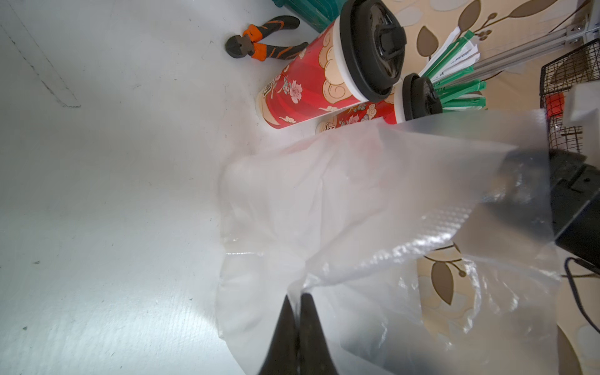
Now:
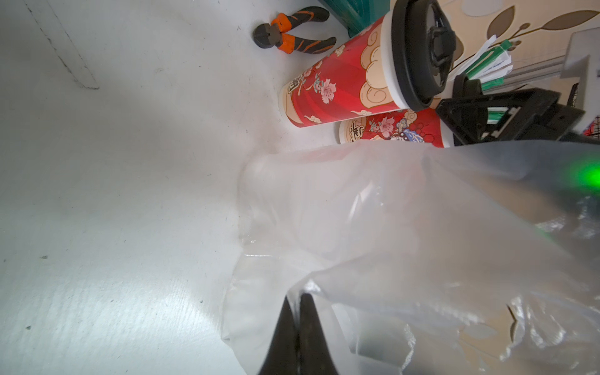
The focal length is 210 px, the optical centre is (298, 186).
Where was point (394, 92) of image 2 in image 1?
[351, 86]
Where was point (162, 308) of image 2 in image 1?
[152, 307]
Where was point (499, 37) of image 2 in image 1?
[469, 28]
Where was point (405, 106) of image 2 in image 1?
[363, 98]
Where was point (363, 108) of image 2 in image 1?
[328, 104]
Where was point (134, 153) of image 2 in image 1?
[117, 163]
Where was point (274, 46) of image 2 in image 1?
[247, 55]
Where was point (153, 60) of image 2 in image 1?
[130, 77]
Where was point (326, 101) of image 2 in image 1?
[296, 101]
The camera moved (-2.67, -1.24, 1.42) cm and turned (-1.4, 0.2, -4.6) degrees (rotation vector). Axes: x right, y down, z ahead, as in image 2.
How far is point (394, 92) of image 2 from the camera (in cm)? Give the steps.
Match in image 1: (351, 86)
Lens distortion: small
Corrected for the turn = (351, 86) rotated by (1.4, -0.2, 4.6) degrees = (359, 84)
Parallax in x = 359 − 394 = -35 px
Pixels from centre = 359 − 298 = 61 px
Depth = (focal length × move right − pixels from centre × move ahead) ÷ parallax = (210 × (-2.67) − 61 × 1.42) ÷ (-35) = (-560.7 − 86.62) ÷ (-35) = -647.32 ÷ (-35) = 18.5 cm
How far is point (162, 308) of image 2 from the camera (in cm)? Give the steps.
Match in image 1: (152, 307)
Lens distortion: small, but non-square pixels can throw off triangulation
Estimated depth ≈ 19.7 cm
